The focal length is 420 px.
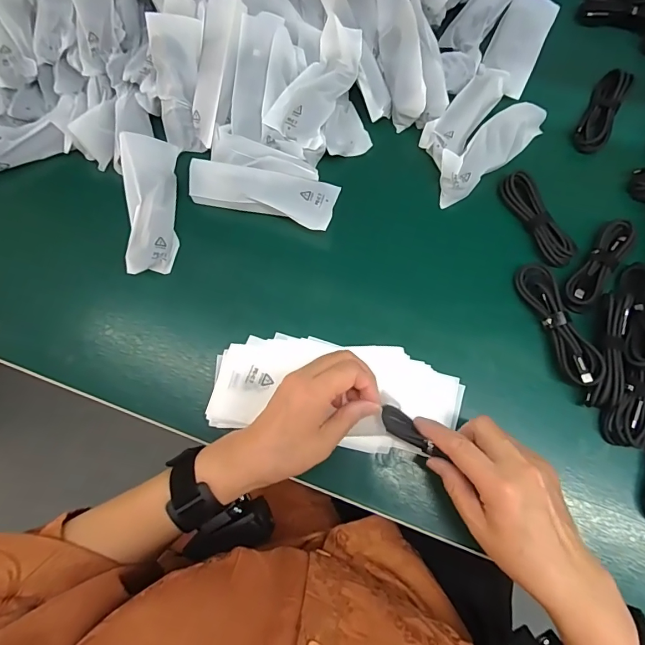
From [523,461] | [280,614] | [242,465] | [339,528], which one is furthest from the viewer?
[339,528]

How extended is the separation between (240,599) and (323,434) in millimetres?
115

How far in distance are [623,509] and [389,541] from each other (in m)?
0.209

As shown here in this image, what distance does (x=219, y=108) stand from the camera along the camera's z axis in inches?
17.45

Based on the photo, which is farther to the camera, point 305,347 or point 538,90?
point 538,90

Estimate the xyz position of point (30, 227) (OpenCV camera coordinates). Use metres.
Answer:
(-0.358, -0.119, 0.528)

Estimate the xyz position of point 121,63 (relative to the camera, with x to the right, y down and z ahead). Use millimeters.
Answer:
(-225, -291, 460)

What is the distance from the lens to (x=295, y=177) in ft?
1.446

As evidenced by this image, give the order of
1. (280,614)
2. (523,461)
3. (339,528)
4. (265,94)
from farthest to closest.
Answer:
1. (265,94)
2. (339,528)
3. (523,461)
4. (280,614)

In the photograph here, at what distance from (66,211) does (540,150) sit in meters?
0.593

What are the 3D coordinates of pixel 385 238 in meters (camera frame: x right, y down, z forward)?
(0.071, -0.095, 0.457)

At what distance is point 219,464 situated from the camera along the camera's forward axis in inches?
13.44

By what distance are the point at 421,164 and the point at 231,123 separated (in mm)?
222

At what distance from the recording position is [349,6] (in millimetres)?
451

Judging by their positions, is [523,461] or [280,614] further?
[523,461]

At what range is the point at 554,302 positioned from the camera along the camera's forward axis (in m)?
0.399

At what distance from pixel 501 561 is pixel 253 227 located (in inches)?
14.57

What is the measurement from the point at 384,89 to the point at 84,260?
0.420m

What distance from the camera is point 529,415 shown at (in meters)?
0.393

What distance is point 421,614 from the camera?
29.5 centimetres

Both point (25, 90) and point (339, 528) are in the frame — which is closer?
point (339, 528)

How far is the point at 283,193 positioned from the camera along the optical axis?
1.432 ft

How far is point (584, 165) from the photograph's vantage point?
1.568 ft
